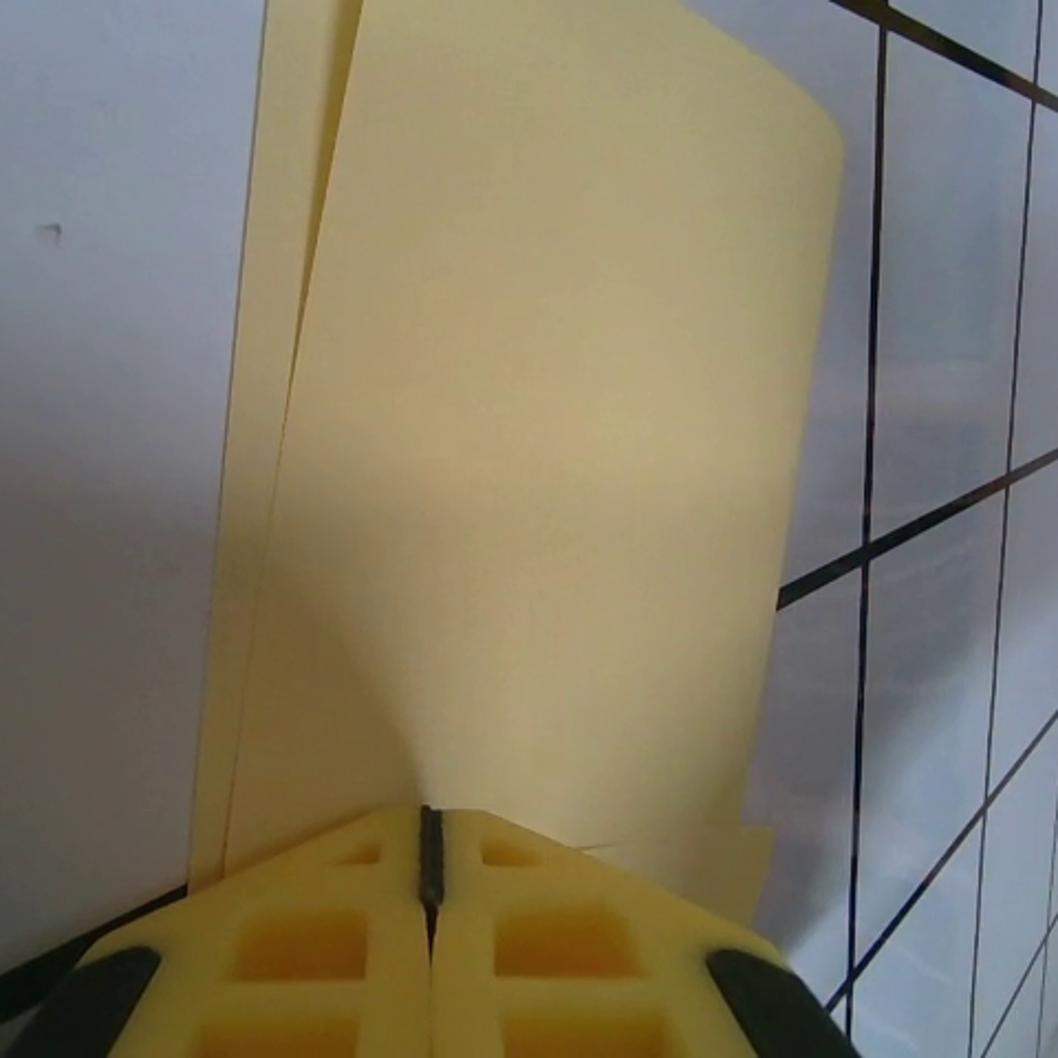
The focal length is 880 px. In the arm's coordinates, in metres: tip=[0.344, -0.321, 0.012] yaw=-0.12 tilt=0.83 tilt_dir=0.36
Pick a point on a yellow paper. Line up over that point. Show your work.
Yellow paper: pixel (563, 318)
Where the gripper would land: (410, 841)
Offset right in the picture ≈ 0.024 m
Offset up in the picture ≈ 0.058 m
Picture right, in the arm's axes = (cos(yaw), sin(yaw)) = (cos(-0.12), sin(-0.12)) = (0.993, -0.120)
Picture up, in the arm's axes = (-sin(yaw), cos(yaw)) = (0.120, 0.993)
Move = offset right × picture right + offset up × picture up = 0.024 × (0.993, -0.120) + 0.058 × (0.120, 0.993) = (0.031, 0.055) m
New position = tip + move = (0.344, -0.321) + (0.031, 0.055) = (0.375, -0.266) m
Length of the move = √(0.031² + 0.055²) = 0.063 m
Lined up to begin with (within 0.02 m)? 0.063 ≥ 0.02, so no
